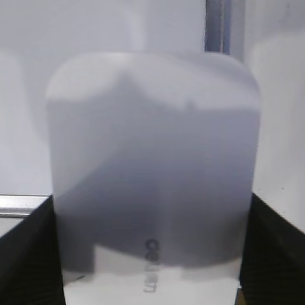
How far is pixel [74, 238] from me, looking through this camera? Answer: 10.2 cm
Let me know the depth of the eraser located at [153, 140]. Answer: 9.2 cm
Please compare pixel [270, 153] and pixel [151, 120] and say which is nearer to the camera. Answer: Pixel [151, 120]
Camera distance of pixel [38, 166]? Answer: 25.8 cm
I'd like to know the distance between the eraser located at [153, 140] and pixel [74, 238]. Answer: 4.1 cm
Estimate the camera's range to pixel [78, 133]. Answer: 9.2 cm
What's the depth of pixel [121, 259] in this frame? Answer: 10.4 cm
